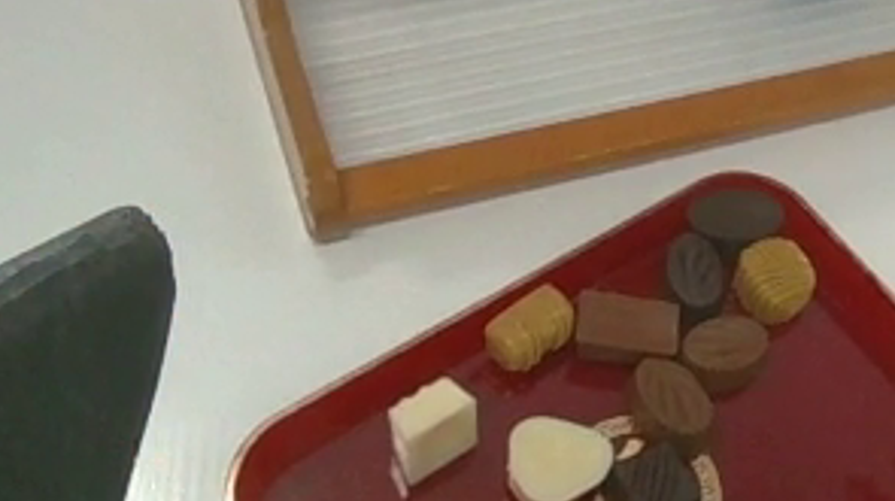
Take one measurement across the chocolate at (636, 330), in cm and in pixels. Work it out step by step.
Physical size ≈ 3.5 cm
Edges: (578, 322), (678, 336)
Size in the image = √((678 - 578)² + (336 - 322)²) = 101 px
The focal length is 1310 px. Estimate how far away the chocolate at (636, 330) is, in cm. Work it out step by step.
Distance = focal length · physical size / size in the image = 1310 · 3.5 / 101 = 45.4 cm
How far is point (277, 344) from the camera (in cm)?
46.0
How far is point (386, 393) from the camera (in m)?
0.45
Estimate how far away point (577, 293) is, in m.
0.49
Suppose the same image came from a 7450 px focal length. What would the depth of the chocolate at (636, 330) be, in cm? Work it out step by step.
Distance = focal length · physical size / size in the image = 7450 · 3.5 / 101 = 258.2 cm
